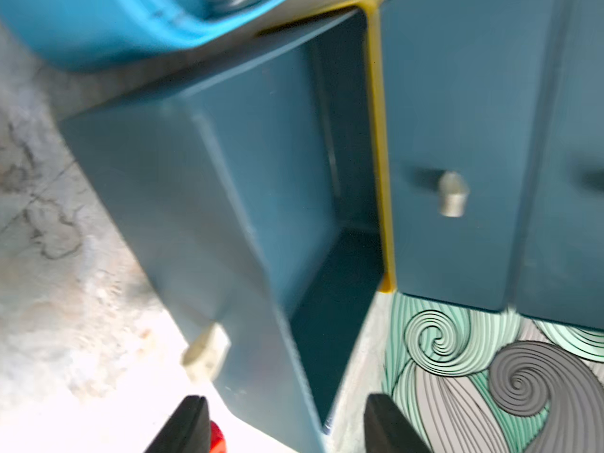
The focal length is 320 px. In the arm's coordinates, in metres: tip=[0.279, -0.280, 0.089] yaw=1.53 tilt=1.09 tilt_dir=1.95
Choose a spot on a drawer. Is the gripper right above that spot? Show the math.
Drawer: pixel (468, 28)
Going straight down, the gripper lands at: (116, 346)
Offset right in the picture ≈ 0.090 m
Offset up in the picture ≈ 0.128 m
Picture right, in the arm's axes = (cos(yaw), sin(yaw)) = (cos(1.53), sin(1.53)) = (0.041, 0.999)
Picture up, in the arm's axes = (-sin(yaw), cos(yaw)) = (-0.999, 0.041)
Move = offset right × picture right + offset up × picture up = 0.090 × (0.041, 0.999) + 0.128 × (-0.999, 0.041) = (-0.124, 0.095) m
New position = tip + move = (0.279, -0.280) + (-0.124, 0.095) = (0.155, -0.185) m
Distance to move = √((-0.124)² + 0.095²) = 0.156 m
Lined up (within 0.02 m)? 0.156 ≥ 0.02, so no
